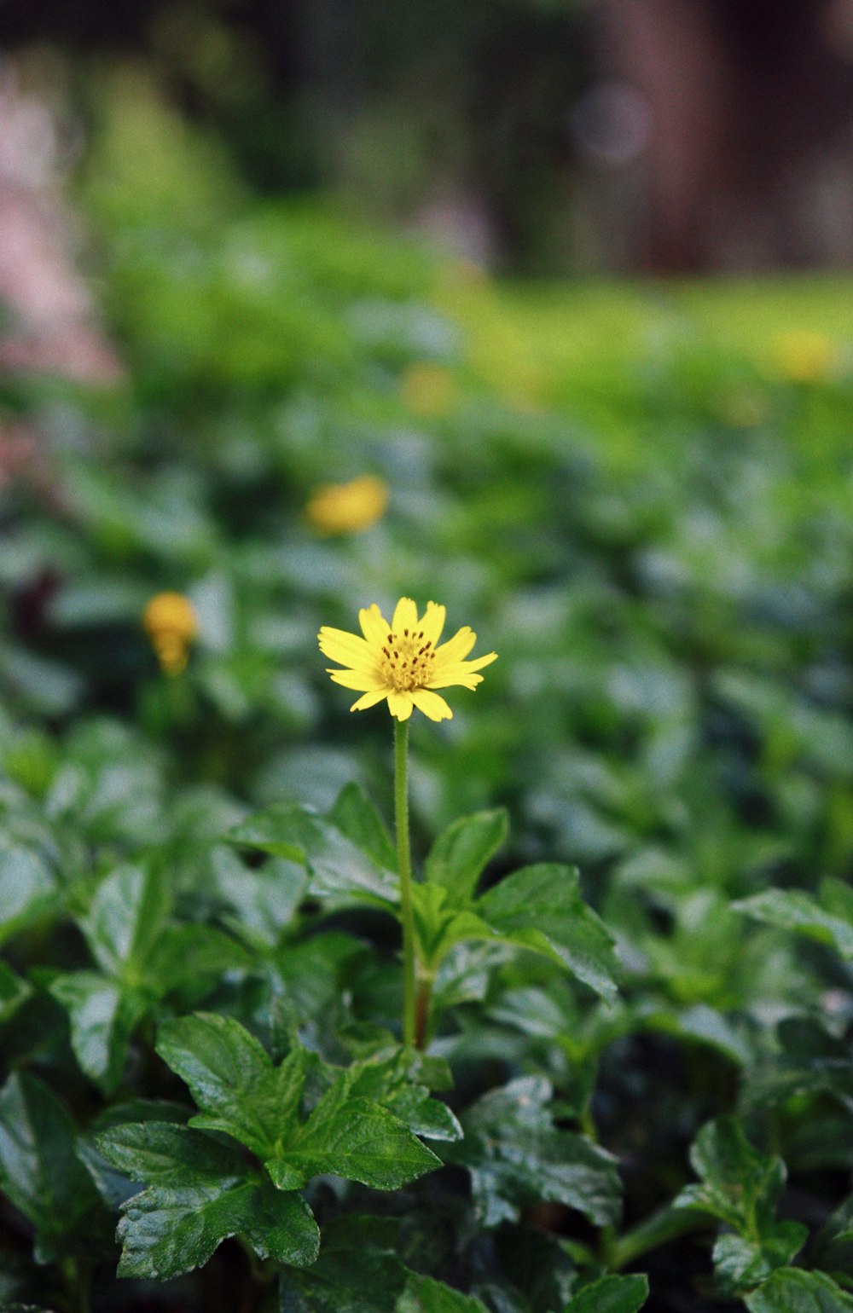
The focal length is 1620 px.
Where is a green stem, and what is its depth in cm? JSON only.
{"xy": [405, 877], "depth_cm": 23.8}
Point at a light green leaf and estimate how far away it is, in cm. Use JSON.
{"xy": [318, 855], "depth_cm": 25.0}
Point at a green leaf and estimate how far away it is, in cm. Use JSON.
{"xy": [199, 1203], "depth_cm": 22.7}
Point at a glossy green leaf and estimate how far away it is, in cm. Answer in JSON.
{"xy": [531, 1159], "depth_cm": 25.1}
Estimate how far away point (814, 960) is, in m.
0.30
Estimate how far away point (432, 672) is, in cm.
24.4
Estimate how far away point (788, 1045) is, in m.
0.27
